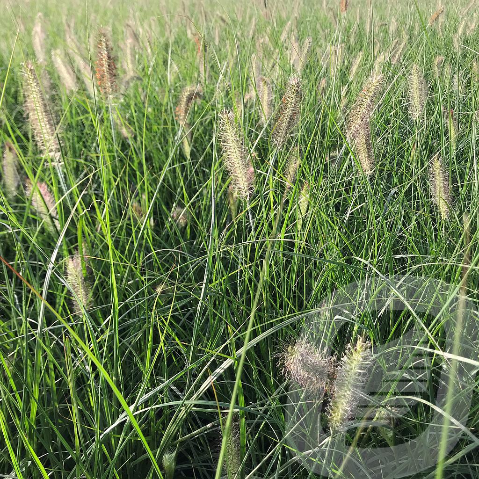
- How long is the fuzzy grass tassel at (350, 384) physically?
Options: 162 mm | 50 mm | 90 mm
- 90 mm
